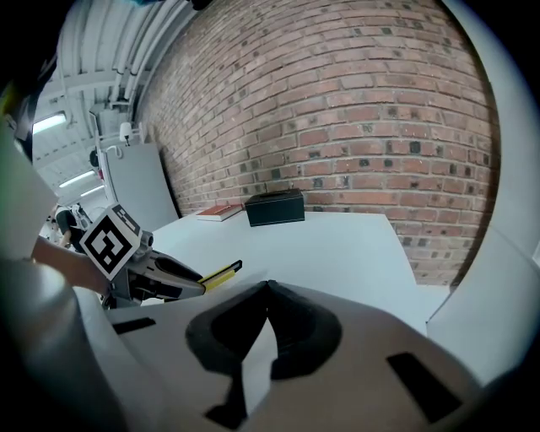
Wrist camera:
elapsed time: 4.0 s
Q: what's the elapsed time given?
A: 4.0 s
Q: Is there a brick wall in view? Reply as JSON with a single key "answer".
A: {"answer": "yes"}
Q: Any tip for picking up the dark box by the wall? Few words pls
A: Grip opposite sides, lift level
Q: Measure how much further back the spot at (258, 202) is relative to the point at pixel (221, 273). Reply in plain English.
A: The front-to-back separation from the point at pixel (221, 273) back to the spot at (258, 202) is 21.6 centimeters.
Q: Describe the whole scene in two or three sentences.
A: A wide-angle view looks over a white table set against a red brick wall. A dark box and a flat red and white item sit near the wall, and on the left a gripper with a black-and-white square marker is next to a thin yellow and black object. Behind it on the left is a room with white ceiling pipes and lights.
